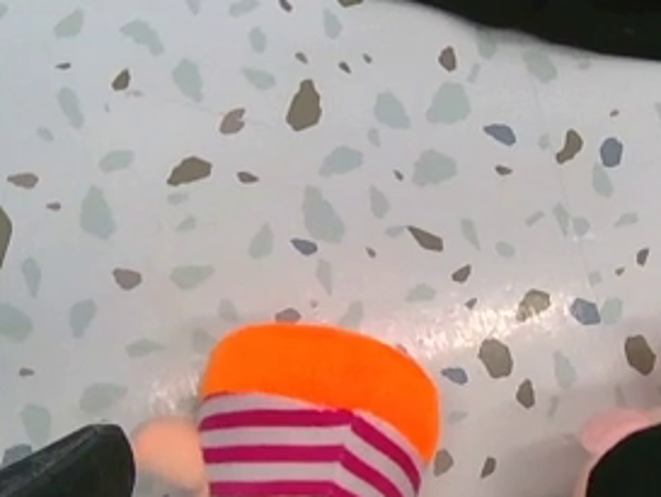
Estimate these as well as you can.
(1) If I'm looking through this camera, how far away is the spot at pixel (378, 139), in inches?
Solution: 16.8 inches
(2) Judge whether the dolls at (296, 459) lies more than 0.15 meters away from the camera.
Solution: Yes
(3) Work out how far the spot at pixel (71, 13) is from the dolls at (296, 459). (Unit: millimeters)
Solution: 219 millimeters
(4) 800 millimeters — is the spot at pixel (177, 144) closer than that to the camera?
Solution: Yes
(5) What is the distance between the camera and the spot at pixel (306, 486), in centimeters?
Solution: 31.1 centimeters
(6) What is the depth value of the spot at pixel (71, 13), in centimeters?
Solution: 41.6 centimeters
